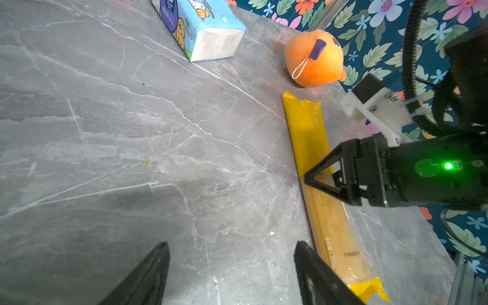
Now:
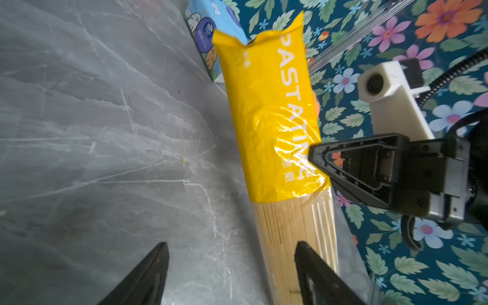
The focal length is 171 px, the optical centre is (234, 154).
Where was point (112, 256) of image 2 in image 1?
[57, 281]
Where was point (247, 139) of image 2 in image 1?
moved
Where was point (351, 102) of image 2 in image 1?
[399, 32]
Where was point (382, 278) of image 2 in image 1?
[477, 261]
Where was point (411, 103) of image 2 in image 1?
moved
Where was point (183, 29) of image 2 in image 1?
[149, 12]
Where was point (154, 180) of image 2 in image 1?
[110, 189]
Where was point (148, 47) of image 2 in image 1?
[102, 45]
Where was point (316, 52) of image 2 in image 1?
out of view
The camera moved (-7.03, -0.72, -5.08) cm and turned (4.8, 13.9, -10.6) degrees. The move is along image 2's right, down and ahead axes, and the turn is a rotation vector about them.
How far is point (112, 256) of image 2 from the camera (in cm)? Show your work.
In image 1: (57, 281)
Lens distortion: small, but non-square pixels can throw off triangulation
Depth ≈ 12.8 cm
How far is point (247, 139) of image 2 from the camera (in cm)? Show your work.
In image 1: it moved, so can't triangulate
Depth ≈ 16.5 cm
